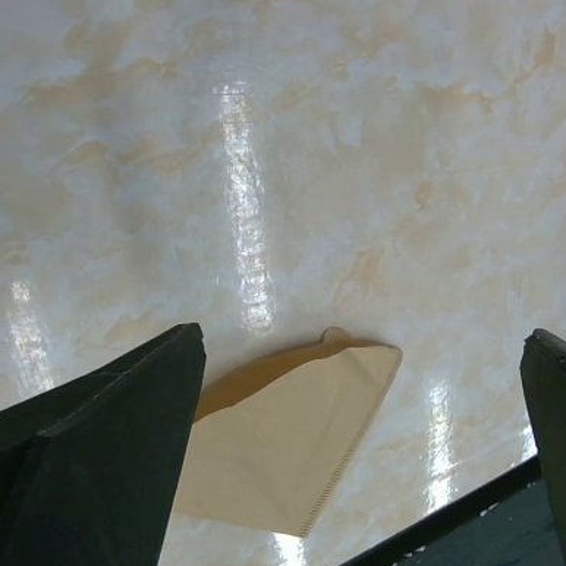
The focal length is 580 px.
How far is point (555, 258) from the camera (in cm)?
36.9
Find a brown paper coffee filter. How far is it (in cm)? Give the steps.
Location: (280, 424)
Edge pixels: (228, 520), (326, 332)
Apparent span = √((326 - 228)² + (520 - 332)²) = 212 px
True span ≈ 10.2 cm
Distance from the camera = focal length · true span / apparent span = 580 · 10.2 / 212 = 27.9 cm
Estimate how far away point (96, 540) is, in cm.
9.2
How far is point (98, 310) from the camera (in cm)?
22.2
